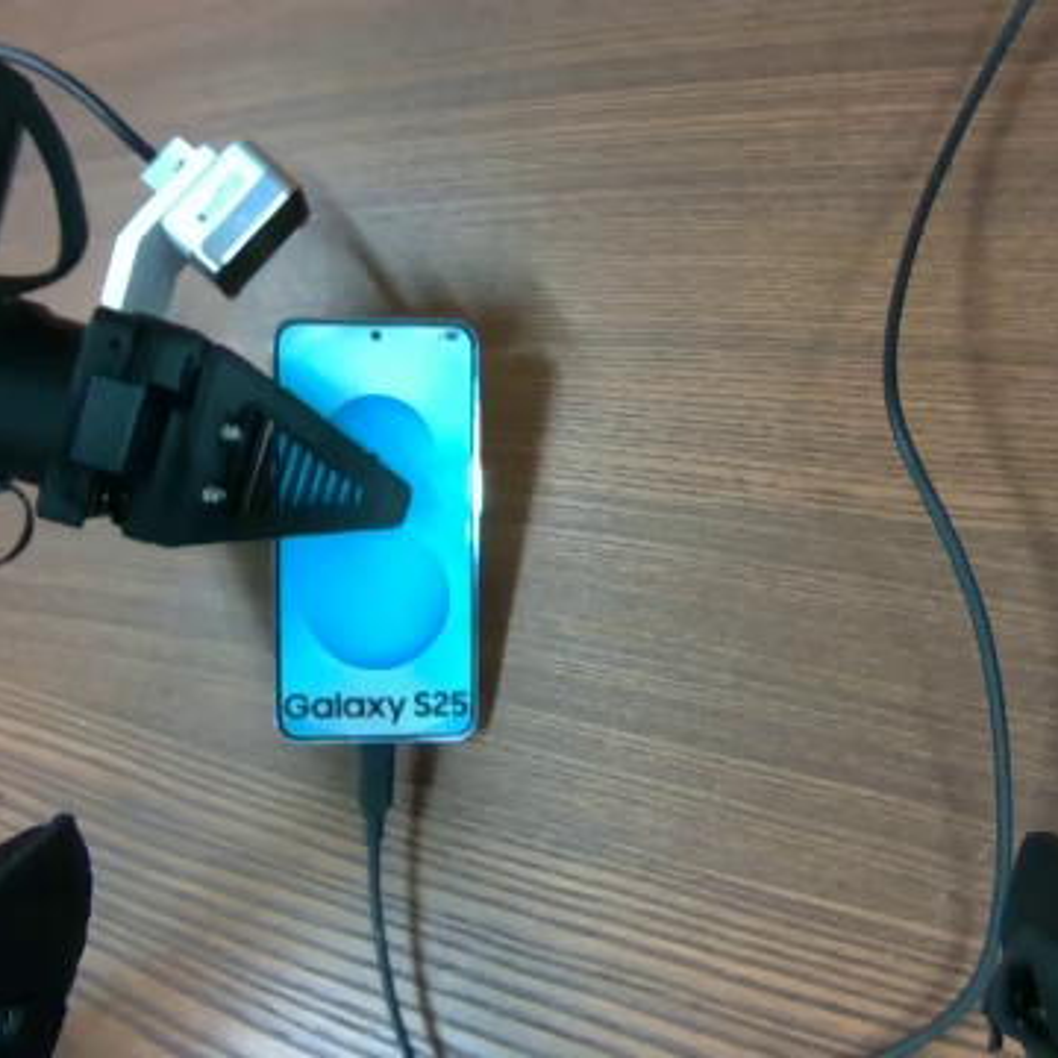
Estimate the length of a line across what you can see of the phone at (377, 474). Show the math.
Physical size ≈ 14.1 cm
Edges: (377, 321), (377, 742)
Apparent size = 742 - 321 = 421 px
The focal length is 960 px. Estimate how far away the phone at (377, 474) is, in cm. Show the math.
Depth = focal length × physical size / apparent size = 960 × 14.1 / 421 = 32.2 cm
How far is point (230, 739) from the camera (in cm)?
38.2
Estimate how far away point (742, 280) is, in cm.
32.7
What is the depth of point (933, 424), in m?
0.295
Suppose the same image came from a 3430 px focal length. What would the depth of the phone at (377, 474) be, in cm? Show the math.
Depth = focal length × physical size / apparent size = 3430 × 14.1 / 421 = 114.9 cm
